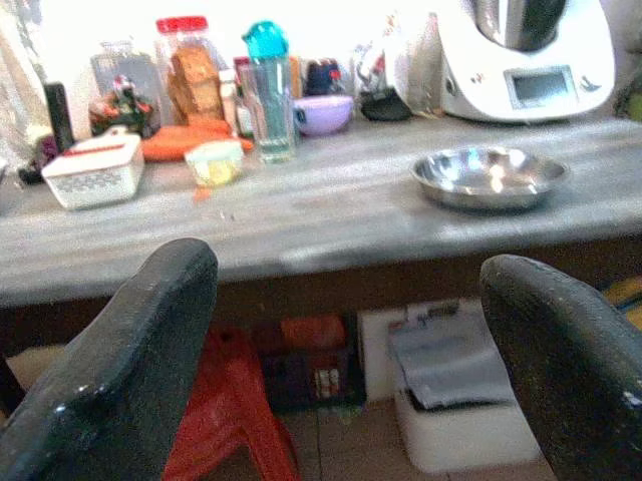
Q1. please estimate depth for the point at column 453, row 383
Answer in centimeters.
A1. 80.4 cm from the camera.

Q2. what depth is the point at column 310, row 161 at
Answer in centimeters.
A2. 63.3 cm from the camera.

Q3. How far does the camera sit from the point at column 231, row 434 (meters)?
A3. Somewhere near 0.618 m.

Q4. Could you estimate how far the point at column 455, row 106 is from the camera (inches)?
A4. Roughly 31.3 in from the viewpoint.

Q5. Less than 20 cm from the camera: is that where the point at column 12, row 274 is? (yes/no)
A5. No

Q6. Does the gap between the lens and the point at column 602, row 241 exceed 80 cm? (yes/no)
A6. No

